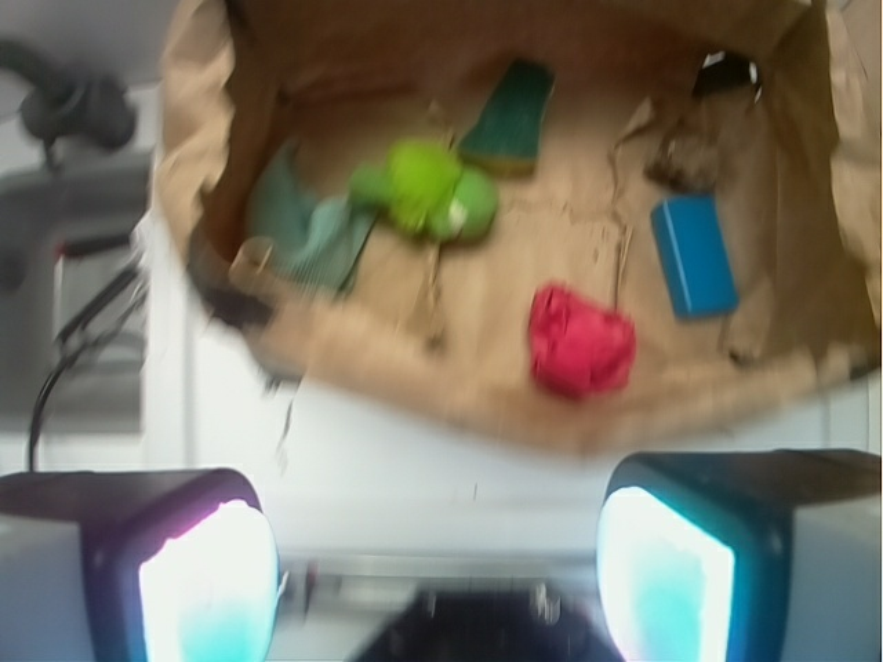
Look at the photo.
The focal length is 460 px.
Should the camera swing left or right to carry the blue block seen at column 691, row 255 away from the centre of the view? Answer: Left
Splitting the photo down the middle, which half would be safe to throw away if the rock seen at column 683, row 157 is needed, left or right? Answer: Left
